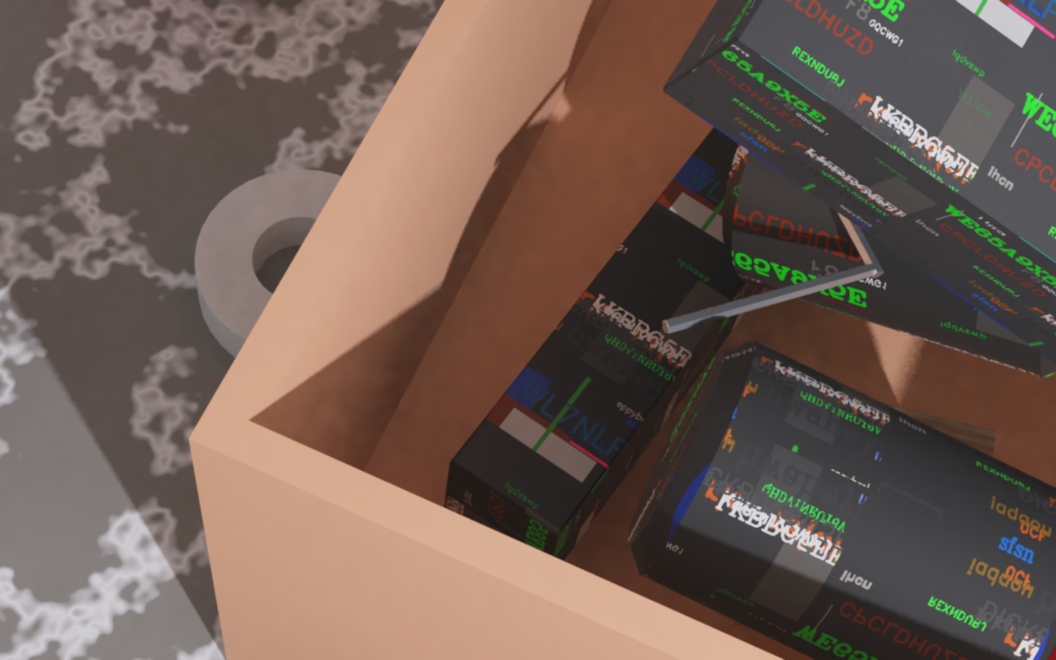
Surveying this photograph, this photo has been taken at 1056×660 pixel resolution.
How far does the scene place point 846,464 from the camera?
47.9 centimetres

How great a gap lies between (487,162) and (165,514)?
151 mm

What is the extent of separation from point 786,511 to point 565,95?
253 mm

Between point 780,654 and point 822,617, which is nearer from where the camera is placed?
point 822,617

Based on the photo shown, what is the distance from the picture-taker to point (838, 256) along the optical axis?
1.802 ft

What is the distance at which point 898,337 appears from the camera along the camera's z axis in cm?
65.3

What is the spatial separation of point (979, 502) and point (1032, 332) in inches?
1.86

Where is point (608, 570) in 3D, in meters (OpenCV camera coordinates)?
(0.026, 0.076, 0.605)

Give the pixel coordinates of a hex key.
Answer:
[786, 292]

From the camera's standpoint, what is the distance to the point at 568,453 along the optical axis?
570mm

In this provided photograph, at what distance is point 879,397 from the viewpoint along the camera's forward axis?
642mm

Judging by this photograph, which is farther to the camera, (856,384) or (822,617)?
(856,384)

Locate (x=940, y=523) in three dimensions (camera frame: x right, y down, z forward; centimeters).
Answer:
(10.3, 4.8, 47.8)

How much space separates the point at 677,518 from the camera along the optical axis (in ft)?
1.57

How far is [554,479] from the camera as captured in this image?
56.6 centimetres

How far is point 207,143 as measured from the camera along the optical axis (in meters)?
0.67

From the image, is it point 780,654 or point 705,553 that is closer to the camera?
point 705,553

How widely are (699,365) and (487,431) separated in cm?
8.7
